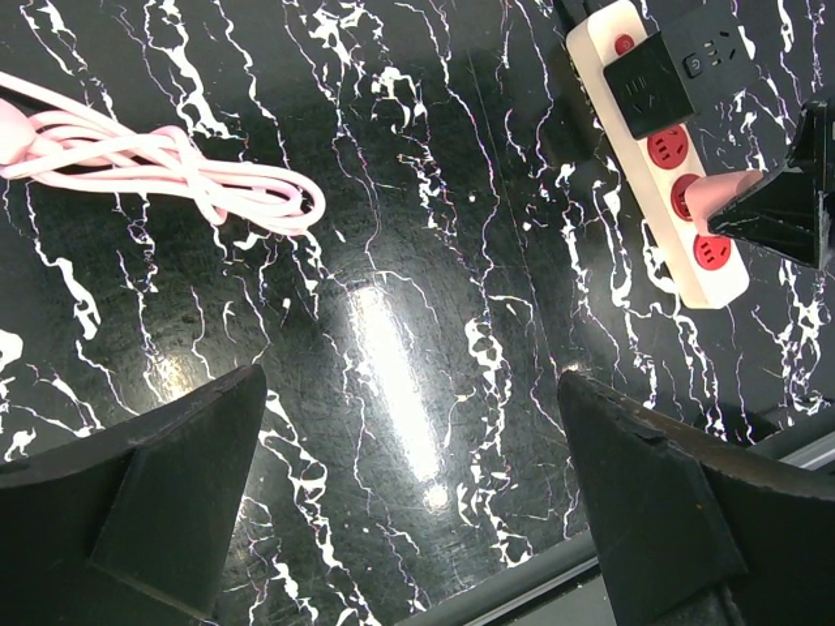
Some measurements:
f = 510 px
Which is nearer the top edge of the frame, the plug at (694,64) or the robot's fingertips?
The plug at (694,64)
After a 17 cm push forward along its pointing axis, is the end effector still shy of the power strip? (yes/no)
Yes
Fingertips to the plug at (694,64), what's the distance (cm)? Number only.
30.0
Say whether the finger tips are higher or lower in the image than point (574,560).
Higher
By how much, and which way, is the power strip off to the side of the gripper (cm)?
right: 18.5
